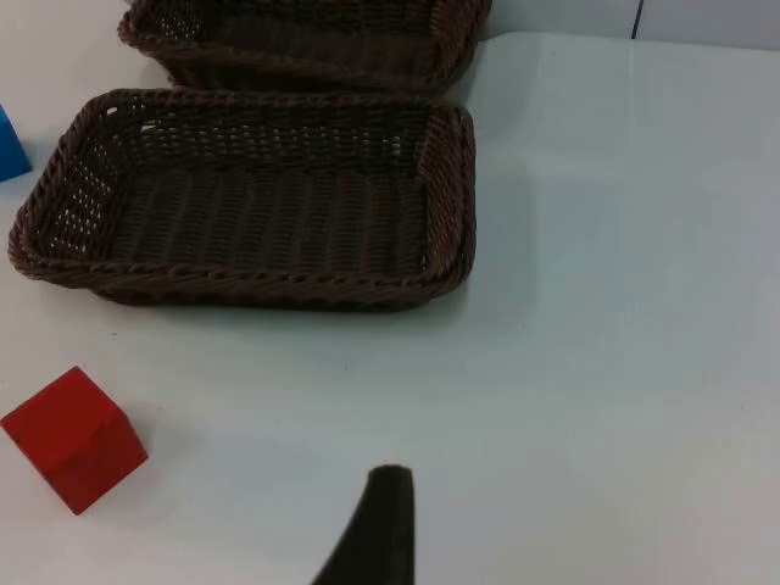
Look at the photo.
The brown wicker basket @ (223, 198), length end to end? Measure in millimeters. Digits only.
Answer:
293
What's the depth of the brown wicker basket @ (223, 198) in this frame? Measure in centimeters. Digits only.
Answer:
56.4
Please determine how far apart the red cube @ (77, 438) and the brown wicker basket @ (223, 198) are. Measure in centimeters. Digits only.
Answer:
23.2
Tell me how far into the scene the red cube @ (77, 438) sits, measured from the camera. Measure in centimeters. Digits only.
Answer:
39.5
